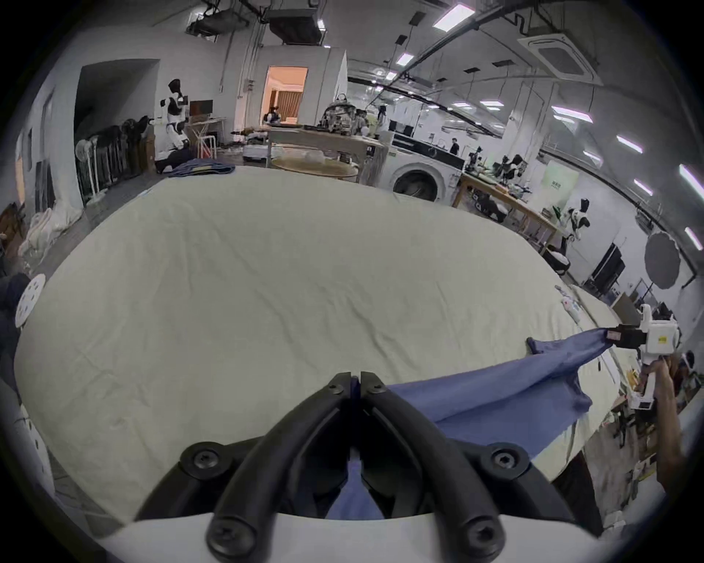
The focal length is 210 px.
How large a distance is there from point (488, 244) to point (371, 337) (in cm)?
73.1

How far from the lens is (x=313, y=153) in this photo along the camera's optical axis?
1.589 metres

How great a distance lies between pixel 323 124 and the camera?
1265 mm

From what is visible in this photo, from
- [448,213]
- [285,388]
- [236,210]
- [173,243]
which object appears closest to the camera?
[285,388]

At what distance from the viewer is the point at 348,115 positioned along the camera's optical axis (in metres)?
1.201

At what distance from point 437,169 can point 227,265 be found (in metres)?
1.488

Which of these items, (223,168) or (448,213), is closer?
(223,168)

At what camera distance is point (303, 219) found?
502 mm

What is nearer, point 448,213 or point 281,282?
point 281,282

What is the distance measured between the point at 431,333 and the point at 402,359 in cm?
8.3

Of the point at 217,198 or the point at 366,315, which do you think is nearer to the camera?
the point at 366,315

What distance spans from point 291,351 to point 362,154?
61.81 inches

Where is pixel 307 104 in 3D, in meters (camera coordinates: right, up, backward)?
(-1.202, 4.791, -4.207)

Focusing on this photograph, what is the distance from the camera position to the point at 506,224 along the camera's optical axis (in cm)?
366.3

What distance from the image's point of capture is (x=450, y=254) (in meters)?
0.567

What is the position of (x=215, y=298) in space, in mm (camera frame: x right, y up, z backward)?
(-211, -26, -278)

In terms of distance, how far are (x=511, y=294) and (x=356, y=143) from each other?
1.373m

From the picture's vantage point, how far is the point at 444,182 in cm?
135.2

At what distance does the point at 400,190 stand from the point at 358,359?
4.761 feet

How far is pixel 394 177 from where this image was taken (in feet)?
4.423

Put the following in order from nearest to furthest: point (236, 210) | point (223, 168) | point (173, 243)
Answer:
point (173, 243) < point (236, 210) < point (223, 168)

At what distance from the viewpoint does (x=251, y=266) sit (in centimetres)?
34.5

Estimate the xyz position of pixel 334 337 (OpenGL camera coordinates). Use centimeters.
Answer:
(-2.5, -7.9, -28.8)
